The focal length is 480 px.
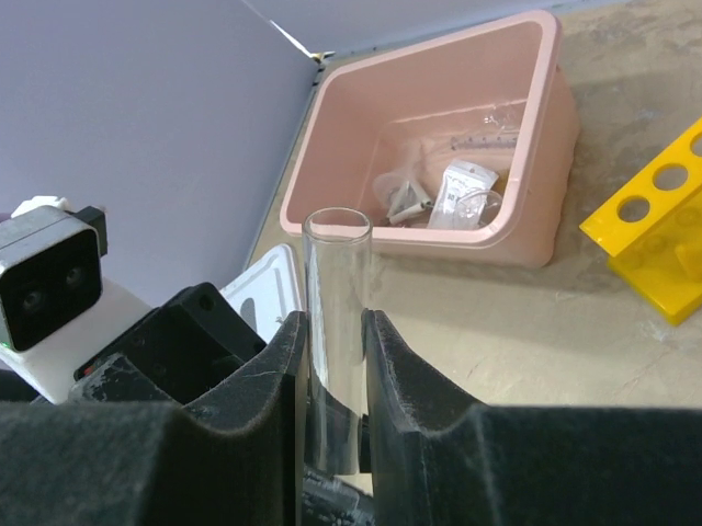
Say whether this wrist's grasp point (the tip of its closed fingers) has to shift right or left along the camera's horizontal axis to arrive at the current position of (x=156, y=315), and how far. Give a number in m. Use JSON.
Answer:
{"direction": "left", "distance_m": 0.080}

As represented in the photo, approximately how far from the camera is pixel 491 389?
0.474 m

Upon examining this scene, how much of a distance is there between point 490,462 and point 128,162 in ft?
2.635

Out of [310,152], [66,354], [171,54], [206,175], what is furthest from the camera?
[206,175]

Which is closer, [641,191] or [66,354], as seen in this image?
[66,354]

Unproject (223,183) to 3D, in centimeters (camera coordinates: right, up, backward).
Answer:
(-22.8, 14.1, -84.6)

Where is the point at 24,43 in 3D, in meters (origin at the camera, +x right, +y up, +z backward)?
(-0.433, 0.292, -0.622)

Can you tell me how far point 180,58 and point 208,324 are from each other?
2.277ft

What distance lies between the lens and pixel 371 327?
12.5 cm

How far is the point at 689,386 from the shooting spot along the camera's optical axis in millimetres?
371

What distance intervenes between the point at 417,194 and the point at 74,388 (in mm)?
481

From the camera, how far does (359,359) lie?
15.0 centimetres

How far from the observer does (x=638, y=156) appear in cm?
45.3

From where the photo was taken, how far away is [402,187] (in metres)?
0.619

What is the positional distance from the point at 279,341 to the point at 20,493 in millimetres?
82

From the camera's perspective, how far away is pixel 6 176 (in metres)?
0.629

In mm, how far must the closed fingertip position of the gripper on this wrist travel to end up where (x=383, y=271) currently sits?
472

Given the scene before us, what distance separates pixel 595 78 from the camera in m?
0.510

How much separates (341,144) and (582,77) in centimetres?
28.0

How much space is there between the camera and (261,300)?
29.70 inches

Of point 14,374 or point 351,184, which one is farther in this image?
point 351,184

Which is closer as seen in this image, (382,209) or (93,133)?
(382,209)

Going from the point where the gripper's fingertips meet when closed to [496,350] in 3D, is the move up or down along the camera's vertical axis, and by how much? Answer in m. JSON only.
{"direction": "down", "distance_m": 0.071}

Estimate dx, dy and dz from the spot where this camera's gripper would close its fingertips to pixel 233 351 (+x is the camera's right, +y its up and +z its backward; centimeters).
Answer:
(-4.7, -2.1, -5.7)

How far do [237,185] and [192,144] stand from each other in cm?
10.9

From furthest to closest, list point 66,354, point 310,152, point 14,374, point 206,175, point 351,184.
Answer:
point 206,175 → point 351,184 → point 310,152 → point 14,374 → point 66,354

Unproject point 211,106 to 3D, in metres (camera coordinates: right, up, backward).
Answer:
(-0.239, 0.266, -0.810)
